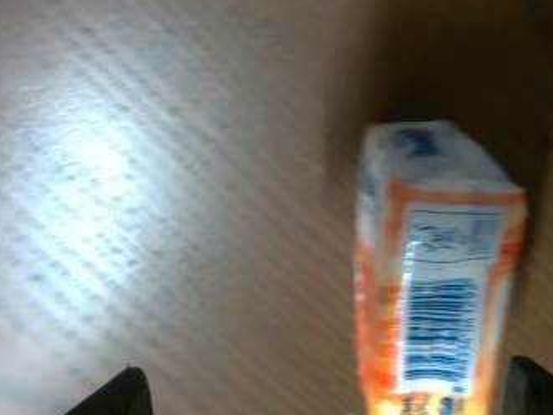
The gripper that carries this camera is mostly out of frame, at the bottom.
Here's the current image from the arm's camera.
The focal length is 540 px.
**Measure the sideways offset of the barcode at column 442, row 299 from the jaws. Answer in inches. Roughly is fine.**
right: 1

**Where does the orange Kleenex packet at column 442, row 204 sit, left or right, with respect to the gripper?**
right

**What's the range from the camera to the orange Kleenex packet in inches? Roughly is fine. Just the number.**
4

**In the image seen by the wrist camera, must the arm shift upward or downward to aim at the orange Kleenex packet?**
up

